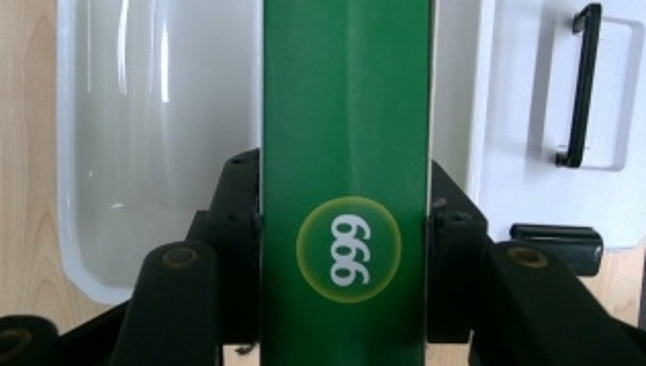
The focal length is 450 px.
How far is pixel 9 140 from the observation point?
27.0cm

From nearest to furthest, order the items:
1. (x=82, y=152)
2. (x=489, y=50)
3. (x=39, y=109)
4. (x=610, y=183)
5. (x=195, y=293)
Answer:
(x=195, y=293) → (x=82, y=152) → (x=489, y=50) → (x=39, y=109) → (x=610, y=183)

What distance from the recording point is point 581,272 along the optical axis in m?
0.332

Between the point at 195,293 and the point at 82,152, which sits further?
the point at 82,152

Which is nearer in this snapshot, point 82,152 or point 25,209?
point 82,152

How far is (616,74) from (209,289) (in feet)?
1.200

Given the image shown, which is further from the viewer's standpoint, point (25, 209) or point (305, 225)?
point (25, 209)

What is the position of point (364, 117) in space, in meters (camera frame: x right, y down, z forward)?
(0.007, -0.011, 0.074)

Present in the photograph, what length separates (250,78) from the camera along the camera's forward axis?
29.5cm

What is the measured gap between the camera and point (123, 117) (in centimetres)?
28.0

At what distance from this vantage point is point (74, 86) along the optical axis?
0.530 ft

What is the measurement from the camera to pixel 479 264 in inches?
3.17

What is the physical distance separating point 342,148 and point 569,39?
310 millimetres

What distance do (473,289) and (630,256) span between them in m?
0.386

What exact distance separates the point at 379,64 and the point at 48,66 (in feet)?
0.902

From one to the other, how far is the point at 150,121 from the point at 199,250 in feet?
0.777

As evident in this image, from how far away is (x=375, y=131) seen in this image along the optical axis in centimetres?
7.5

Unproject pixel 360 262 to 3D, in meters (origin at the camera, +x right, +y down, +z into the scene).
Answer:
(0.006, 0.013, 0.077)

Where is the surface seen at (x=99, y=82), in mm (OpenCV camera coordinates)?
(-144, -64, 272)

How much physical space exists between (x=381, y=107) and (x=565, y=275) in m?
0.038

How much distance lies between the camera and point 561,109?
1.060ft

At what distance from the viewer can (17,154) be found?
272 mm

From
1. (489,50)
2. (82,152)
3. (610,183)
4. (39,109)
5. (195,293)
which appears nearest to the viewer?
(195,293)
